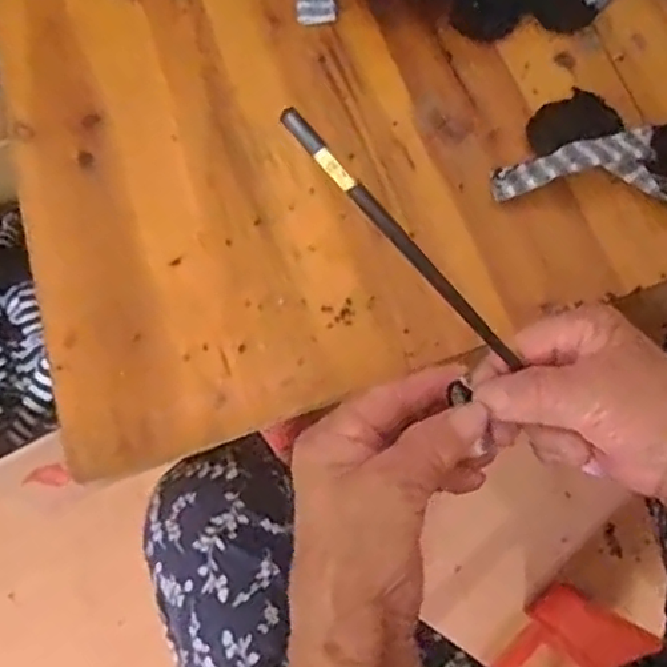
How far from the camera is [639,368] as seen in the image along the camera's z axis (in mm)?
333

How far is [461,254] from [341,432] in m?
0.283

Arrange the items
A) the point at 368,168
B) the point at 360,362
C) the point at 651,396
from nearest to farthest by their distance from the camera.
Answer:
the point at 651,396 < the point at 360,362 < the point at 368,168

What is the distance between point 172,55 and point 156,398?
0.293m

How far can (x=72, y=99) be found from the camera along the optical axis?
64.6cm

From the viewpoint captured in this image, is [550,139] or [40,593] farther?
[40,593]

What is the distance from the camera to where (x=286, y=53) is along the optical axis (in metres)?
0.651

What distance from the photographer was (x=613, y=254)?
0.574 m

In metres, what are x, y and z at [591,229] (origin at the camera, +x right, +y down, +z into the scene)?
(0.202, -0.081, 0.583)

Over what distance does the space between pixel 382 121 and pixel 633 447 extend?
1.253 ft

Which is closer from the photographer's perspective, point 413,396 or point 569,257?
point 413,396

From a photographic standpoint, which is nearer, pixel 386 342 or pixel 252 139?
pixel 386 342

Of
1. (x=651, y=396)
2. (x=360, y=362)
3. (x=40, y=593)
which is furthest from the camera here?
(x=40, y=593)

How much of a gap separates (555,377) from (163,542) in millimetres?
316

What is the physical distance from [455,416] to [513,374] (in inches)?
1.33

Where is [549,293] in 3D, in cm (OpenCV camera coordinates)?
(16.3, -3.0, 57.2)

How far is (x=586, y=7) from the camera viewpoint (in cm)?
63.8

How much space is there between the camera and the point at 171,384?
0.565m

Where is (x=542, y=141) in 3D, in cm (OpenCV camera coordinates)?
(16.9, -15.5, 60.4)

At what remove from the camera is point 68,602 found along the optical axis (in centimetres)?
99.8

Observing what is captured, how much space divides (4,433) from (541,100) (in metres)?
0.653

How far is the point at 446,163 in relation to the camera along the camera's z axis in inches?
23.95

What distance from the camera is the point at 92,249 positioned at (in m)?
0.601
